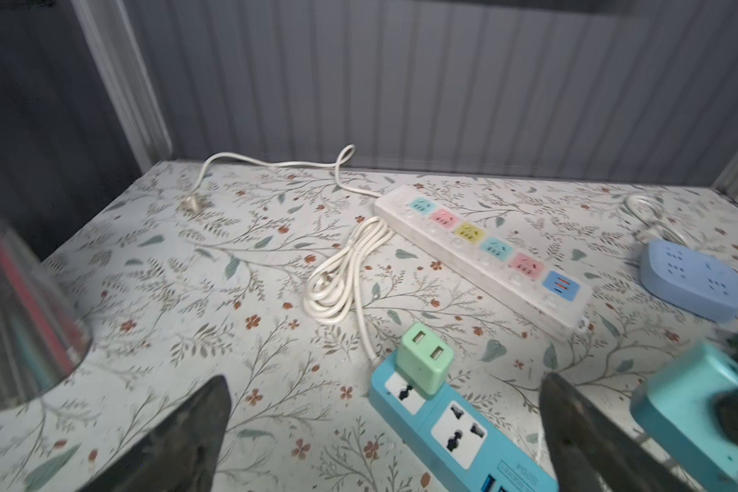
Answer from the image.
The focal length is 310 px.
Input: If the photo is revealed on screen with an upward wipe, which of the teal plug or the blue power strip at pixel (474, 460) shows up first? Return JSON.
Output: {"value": "the blue power strip"}
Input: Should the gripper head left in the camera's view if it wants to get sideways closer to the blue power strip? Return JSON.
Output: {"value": "no"}
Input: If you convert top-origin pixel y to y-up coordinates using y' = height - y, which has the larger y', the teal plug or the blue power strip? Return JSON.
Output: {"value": "the teal plug"}
